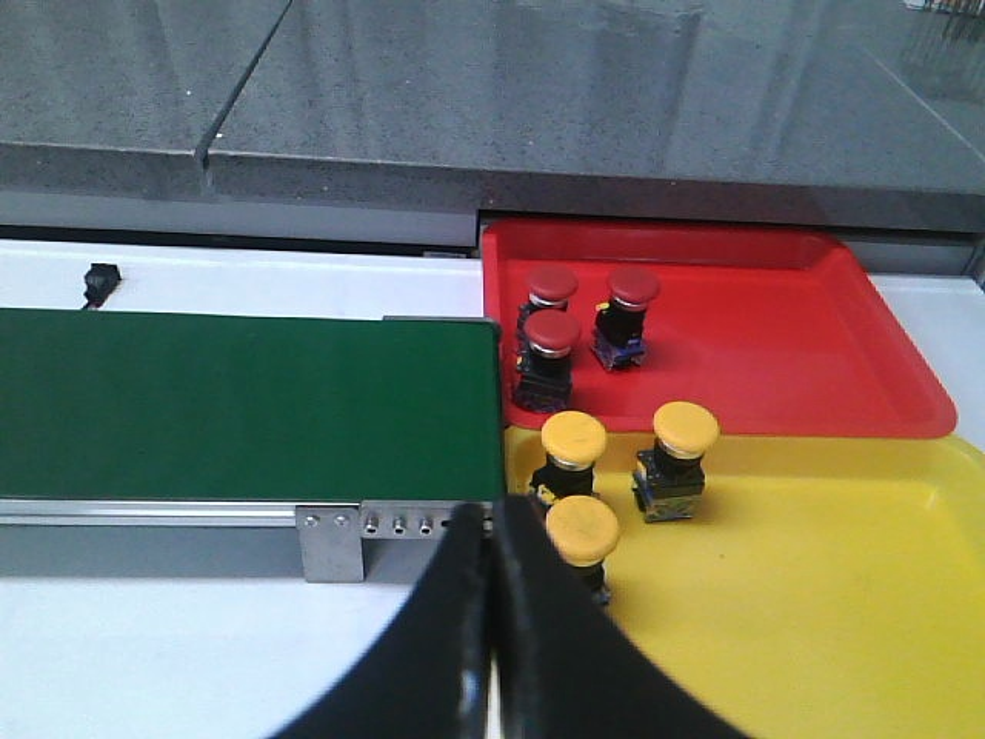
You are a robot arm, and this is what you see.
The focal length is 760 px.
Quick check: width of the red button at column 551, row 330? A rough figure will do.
I'd say 4 cm.

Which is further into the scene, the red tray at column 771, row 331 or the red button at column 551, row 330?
It's the red tray.

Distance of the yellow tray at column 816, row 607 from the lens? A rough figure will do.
The camera is 44 cm from the yellow tray at column 816, row 607.

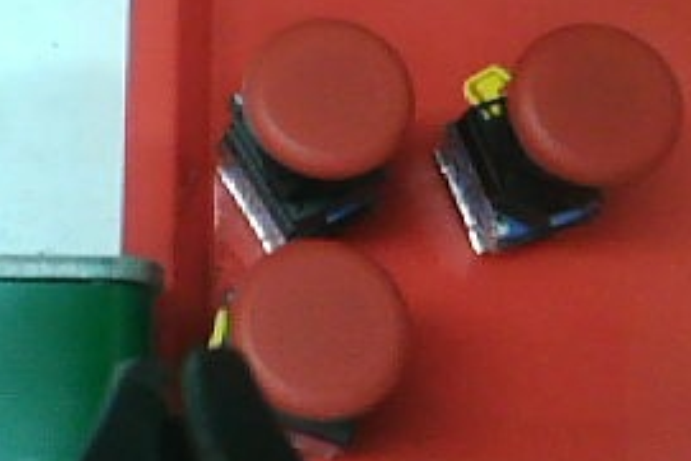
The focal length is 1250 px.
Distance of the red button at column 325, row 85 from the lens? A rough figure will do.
The camera is 28 cm from the red button at column 325, row 85.

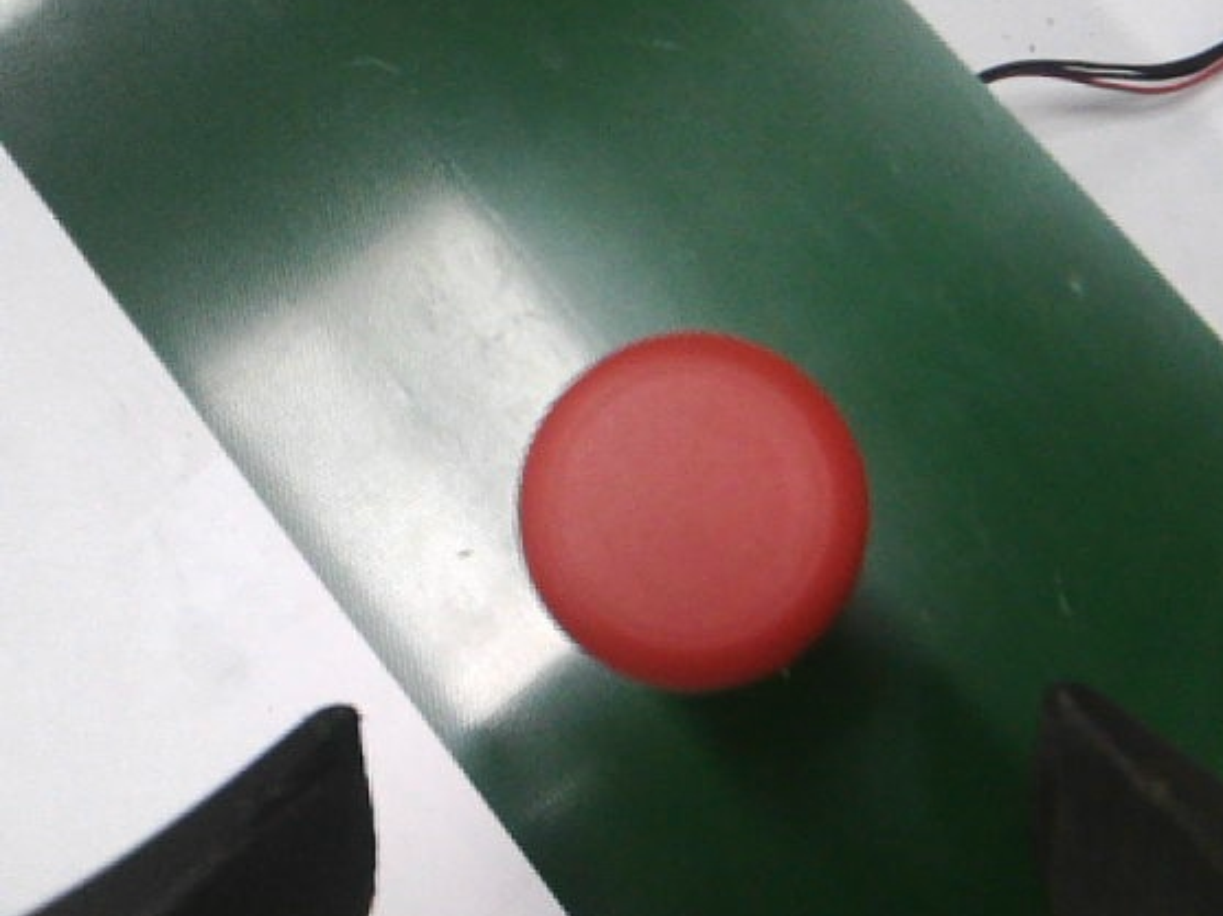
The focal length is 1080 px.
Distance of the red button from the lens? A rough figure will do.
The camera is 10 cm from the red button.

